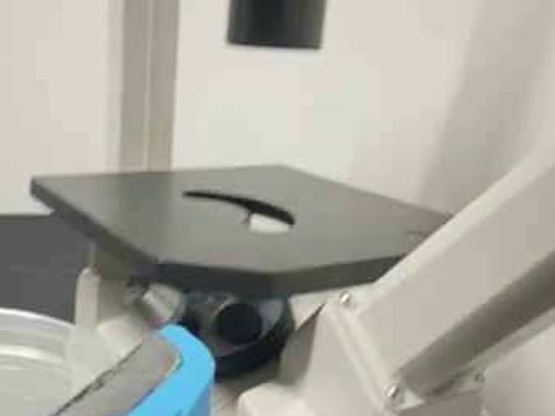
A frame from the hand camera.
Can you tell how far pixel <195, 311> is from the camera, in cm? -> 37.3cm or so.
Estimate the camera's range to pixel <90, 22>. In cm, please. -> About 95.7cm.
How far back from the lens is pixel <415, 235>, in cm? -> Roughly 35.9cm.
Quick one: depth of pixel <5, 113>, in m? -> The camera is 0.956m from pixel <5, 113>.
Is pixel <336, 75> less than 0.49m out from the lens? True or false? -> False.
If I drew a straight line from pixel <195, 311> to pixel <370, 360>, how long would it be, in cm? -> Around 12.1cm.
